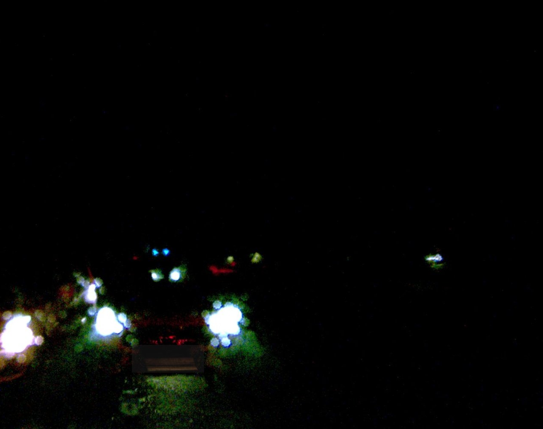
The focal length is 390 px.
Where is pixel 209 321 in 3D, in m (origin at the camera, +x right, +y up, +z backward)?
(-0.73, -1.29, -4.66)

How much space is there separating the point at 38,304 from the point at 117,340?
1.16 m

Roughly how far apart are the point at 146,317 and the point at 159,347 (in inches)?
20.5

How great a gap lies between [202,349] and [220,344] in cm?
31

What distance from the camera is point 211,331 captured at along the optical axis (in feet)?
14.8

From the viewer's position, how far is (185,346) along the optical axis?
425 centimetres

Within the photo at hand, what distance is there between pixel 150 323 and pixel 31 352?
143 cm

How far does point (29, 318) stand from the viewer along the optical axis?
4111mm

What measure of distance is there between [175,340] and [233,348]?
2.95 feet

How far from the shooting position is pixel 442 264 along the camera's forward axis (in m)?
85.7

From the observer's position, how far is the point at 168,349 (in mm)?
4170

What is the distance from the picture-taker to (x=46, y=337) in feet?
14.2

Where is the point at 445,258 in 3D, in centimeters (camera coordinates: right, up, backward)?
(3250, -888, -8546)

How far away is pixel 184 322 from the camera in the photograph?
14.4 feet

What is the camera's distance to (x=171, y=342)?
4.28 meters

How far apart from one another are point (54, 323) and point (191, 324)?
2096 mm

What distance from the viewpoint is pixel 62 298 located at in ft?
16.1

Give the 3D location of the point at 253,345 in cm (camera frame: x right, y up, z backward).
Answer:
(-32, -255, -762)

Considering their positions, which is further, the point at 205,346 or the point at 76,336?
the point at 76,336
